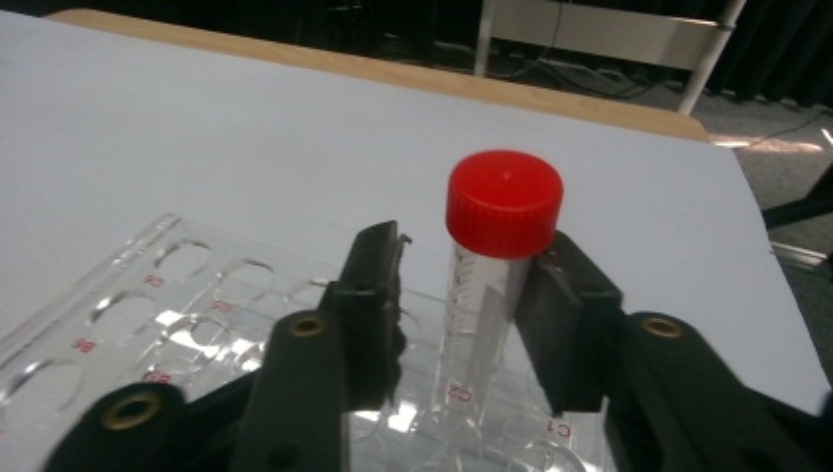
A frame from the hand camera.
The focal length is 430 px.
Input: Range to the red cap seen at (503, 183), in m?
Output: Its depth is about 0.065 m.
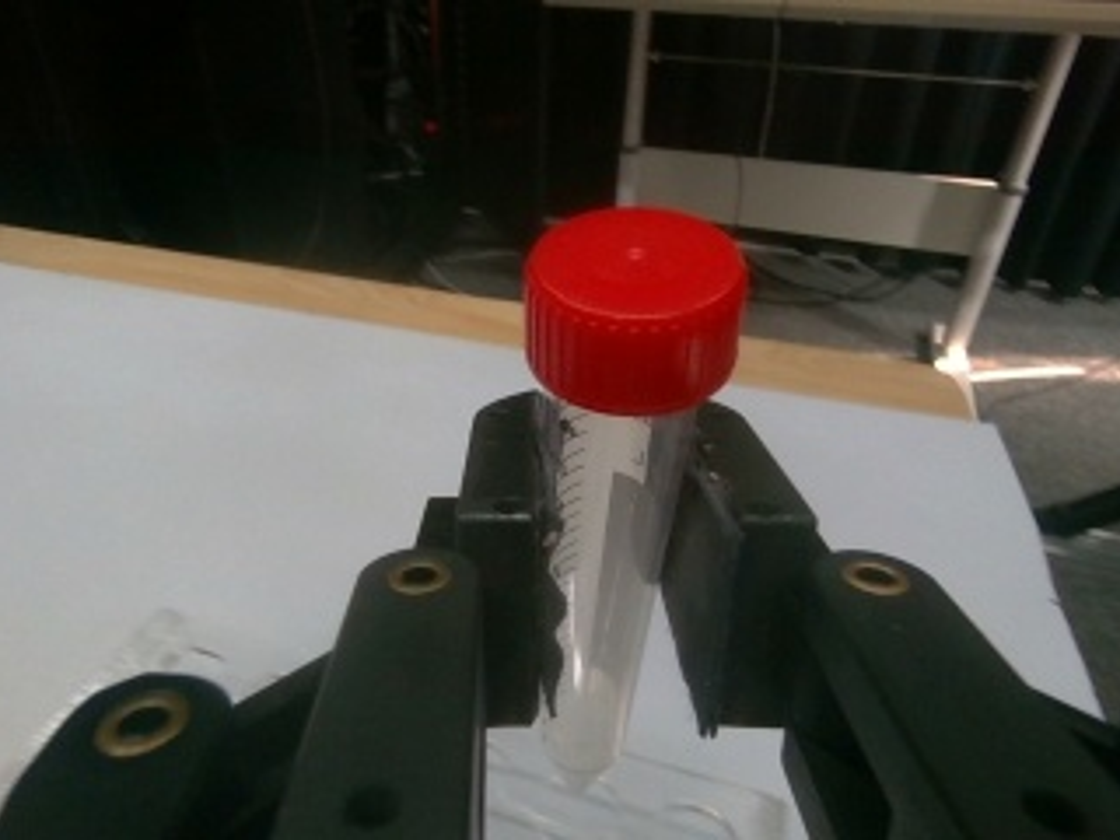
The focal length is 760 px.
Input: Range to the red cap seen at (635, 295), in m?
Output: Its depth is about 0.057 m.
